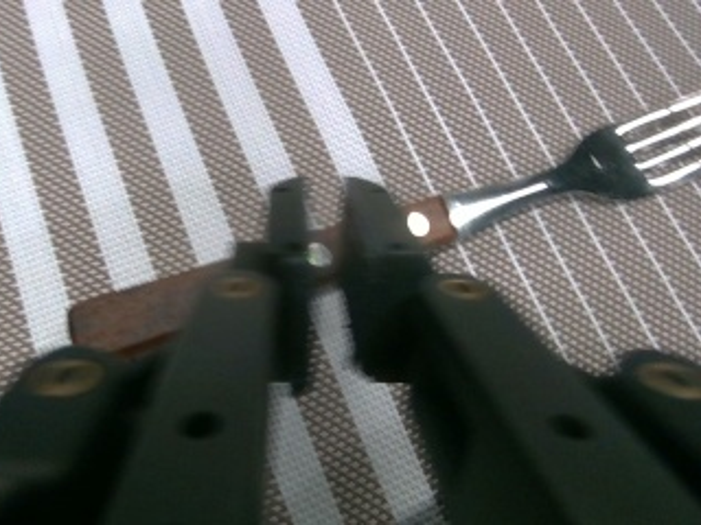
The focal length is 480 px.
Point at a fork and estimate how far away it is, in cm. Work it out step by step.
Location: (651, 154)
Endpoints: (596, 132), (621, 200)
Size in the image = √((621 - 596)² + (200 - 132)²) = 72 px
Physical size ≈ 2.1 cm
Distance = focal length × physical size / size in the image = 480 × 2.1 / 72 = 14.0 cm
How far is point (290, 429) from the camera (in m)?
0.11
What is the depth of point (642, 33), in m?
0.15
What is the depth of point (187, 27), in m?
0.14
